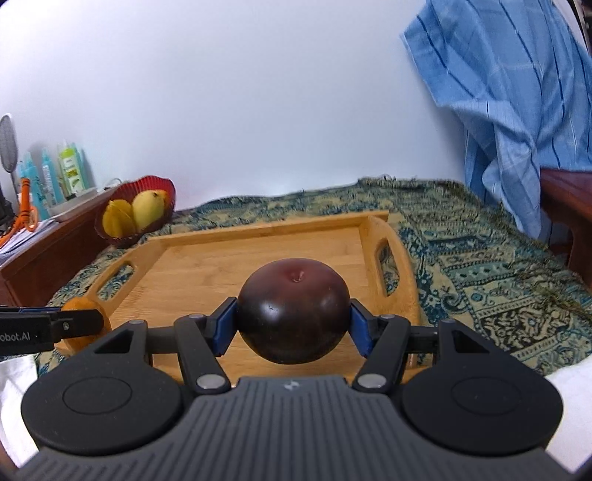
[INFO] the glossy dark brown fruit aperture needed (cm): 5.3
[INFO] greater camera distance (the red bowl, the wooden tray): red bowl
[INFO] distance camera to the glossy dark brown fruit (cm): 11.5
[INFO] distance from the glossy dark brown fruit at (292, 309) to the wooden tray at (184, 274) (cm): 26.5
